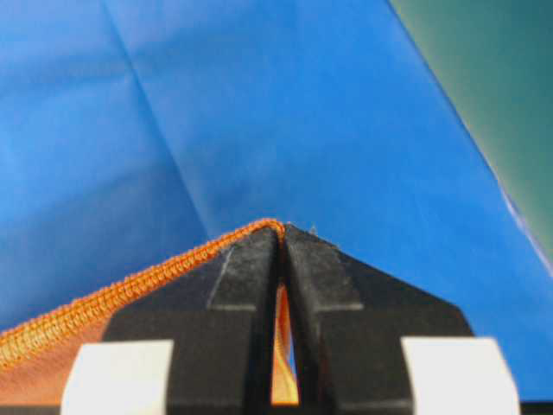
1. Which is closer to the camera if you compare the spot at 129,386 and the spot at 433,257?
the spot at 129,386
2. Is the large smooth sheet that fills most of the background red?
No, the large smooth sheet is blue.
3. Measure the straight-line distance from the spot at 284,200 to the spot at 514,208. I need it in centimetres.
13.7 centimetres
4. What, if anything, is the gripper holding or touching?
The gripper appears to be holding an orange item by its ridged edge.
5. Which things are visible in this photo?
The photo shows a blue sheet-like surface with a crease, a plain greenish area, an orange item with a ridged edge, and a dark gripper with pale parts.
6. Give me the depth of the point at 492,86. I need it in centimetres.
36.8 centimetres
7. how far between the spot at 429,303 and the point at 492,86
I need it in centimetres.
31.1 centimetres
